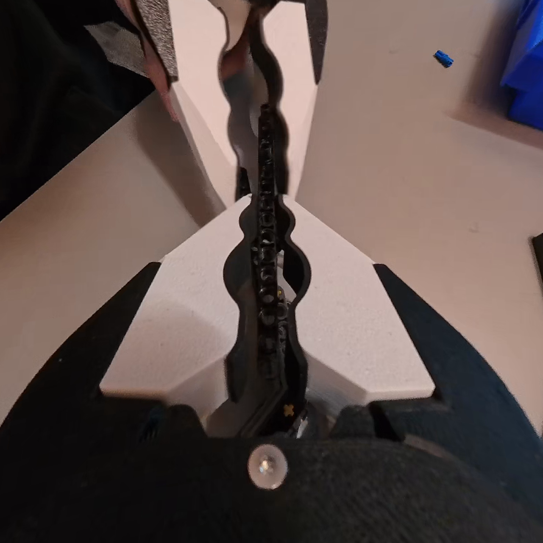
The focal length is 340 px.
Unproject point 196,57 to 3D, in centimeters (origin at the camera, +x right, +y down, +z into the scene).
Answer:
(-3.3, -9.6, 13.9)

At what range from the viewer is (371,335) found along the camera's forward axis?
0.077 m

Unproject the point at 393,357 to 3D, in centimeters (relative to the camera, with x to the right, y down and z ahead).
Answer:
(2.5, 1.7, 7.3)

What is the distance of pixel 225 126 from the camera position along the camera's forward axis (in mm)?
148

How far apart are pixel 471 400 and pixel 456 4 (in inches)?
13.63

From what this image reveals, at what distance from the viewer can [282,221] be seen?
12.2cm

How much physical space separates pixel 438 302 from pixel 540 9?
19.3cm

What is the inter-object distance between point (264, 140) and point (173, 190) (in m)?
0.080

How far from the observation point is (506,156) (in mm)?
220

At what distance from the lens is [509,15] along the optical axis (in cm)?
26.2

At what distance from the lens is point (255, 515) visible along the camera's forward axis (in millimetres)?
49

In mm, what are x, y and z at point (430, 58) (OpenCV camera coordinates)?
(124, -167, 248)

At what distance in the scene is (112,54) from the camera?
1.227 m

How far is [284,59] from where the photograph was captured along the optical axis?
0.155 meters

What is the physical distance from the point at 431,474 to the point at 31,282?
8.56 inches

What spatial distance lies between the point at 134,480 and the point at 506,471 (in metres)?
0.056

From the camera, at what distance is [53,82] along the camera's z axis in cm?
23.3

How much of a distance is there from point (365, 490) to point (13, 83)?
284 mm
